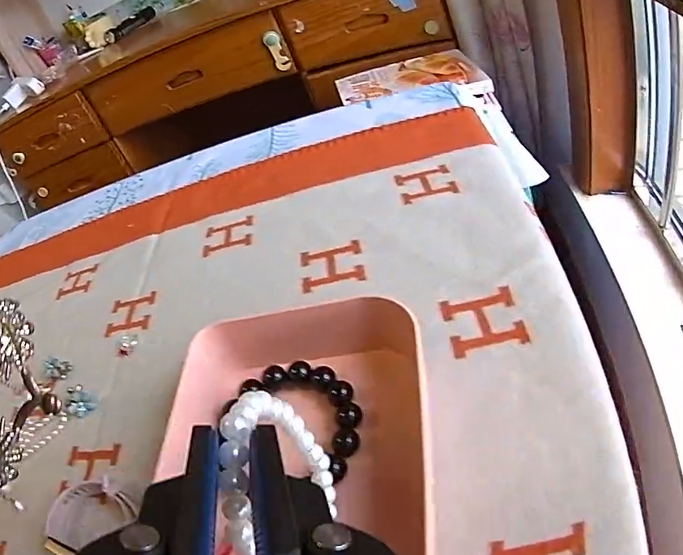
Q1. Which lies at the greater depth: the surface at (226, 298) or the surface at (588, 198)?
A1. The surface at (588, 198).

Q2. Camera-wise, the surface at (258, 106) or the surface at (400, 173), which is closer?
A2. The surface at (400, 173).

Q3. Out of the surface at (28, 2) and the surface at (506, 210), which one is the farther away?
A3. The surface at (28, 2).

Q4. the depth at the surface at (14, 6), in cm?
A4. Approx. 114.1 centimeters.

